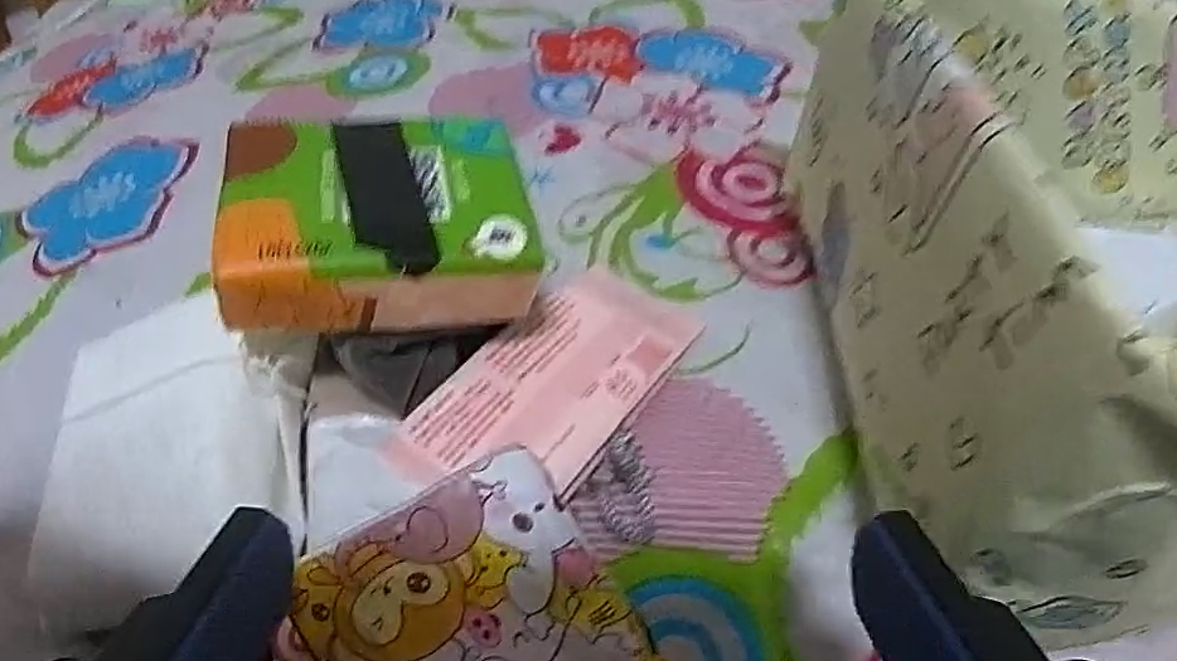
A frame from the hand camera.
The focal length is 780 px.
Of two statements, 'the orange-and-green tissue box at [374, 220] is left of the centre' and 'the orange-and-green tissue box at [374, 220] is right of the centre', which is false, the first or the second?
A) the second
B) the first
A

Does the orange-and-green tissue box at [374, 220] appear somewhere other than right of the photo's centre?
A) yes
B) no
A

